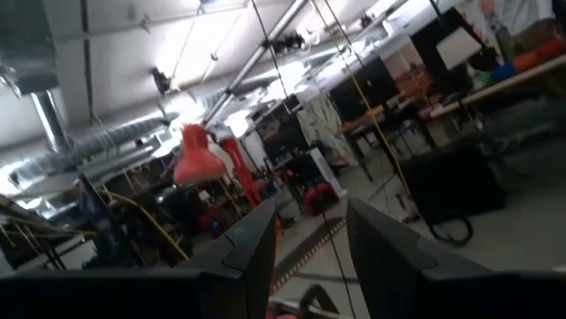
Next: the surface at (x=325, y=73) or the surface at (x=123, y=81), which is closer to the camera? Tell me briefly.

Pretty sure it's the surface at (x=123, y=81).

What's the spatial distance between the surface at (x=157, y=34) and the surface at (x=249, y=113)? Roughly is fine. Tell me briefly.

About 2.5 meters, straight-line.

Which one is more distant from the lens: the surface at (x=249, y=113) or the surface at (x=288, y=261)? Tell me briefly.

Probably the surface at (x=249, y=113).

At what distance from the camera does the surface at (x=157, y=34) appear? Roughly is fine. Tell me briefly.

About 3.3 meters from the camera.

